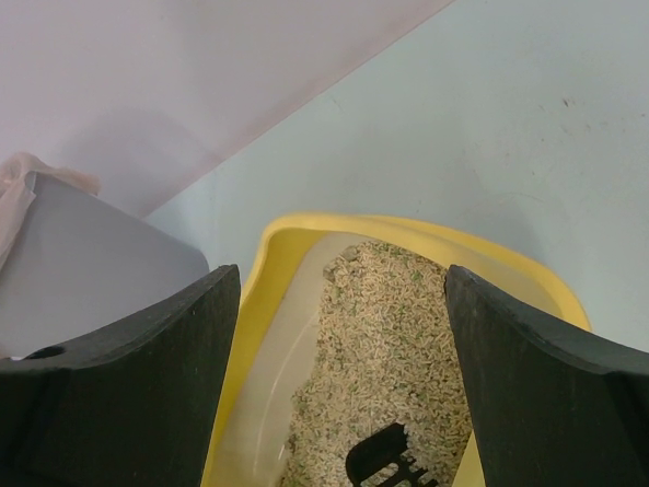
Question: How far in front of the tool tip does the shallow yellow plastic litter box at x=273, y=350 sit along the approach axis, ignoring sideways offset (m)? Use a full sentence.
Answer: The remaining forward travel before the fingers are even with the shallow yellow plastic litter box at x=273, y=350 is 0.099 m.

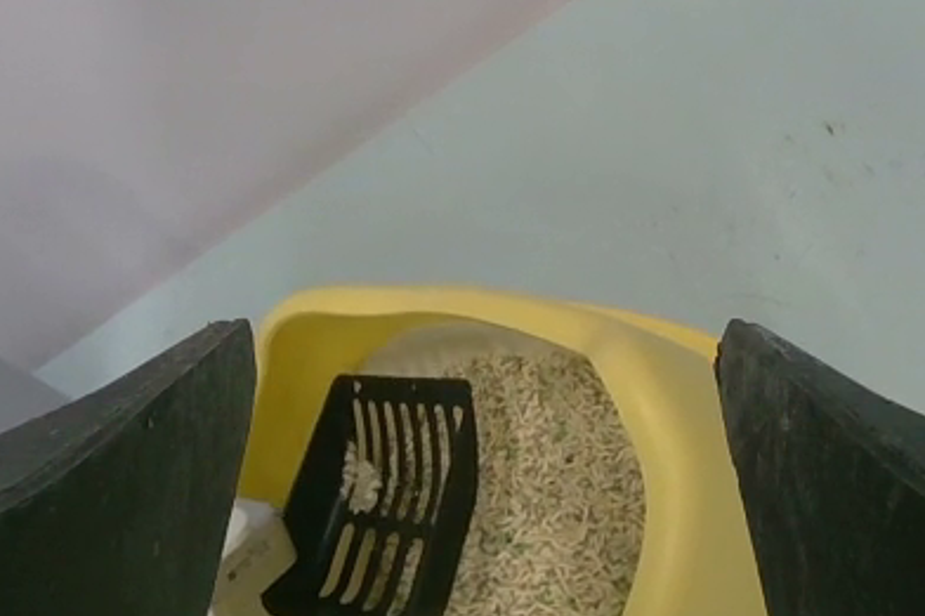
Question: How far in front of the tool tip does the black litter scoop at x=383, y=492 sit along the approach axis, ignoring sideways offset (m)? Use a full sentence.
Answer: The remaining forward travel before the fingers are even with the black litter scoop at x=383, y=492 is 0.095 m.

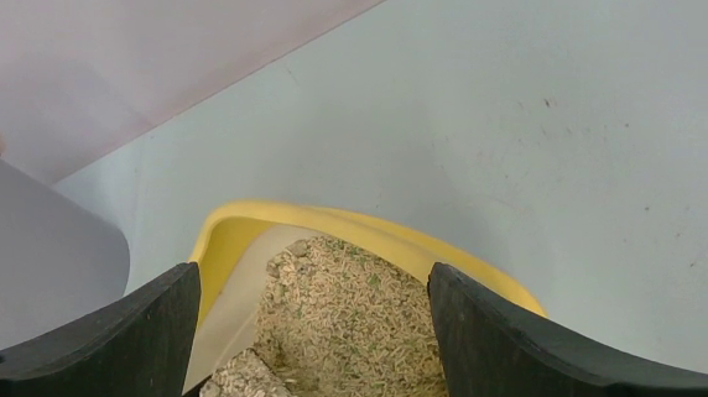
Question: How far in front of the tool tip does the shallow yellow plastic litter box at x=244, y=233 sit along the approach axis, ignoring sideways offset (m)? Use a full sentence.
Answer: The remaining forward travel before the fingers are even with the shallow yellow plastic litter box at x=244, y=233 is 0.155 m.

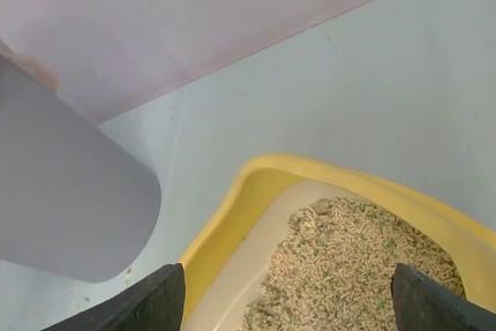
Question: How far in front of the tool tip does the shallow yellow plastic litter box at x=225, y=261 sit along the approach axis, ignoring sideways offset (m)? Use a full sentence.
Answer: The remaining forward travel before the fingers are even with the shallow yellow plastic litter box at x=225, y=261 is 0.160 m.

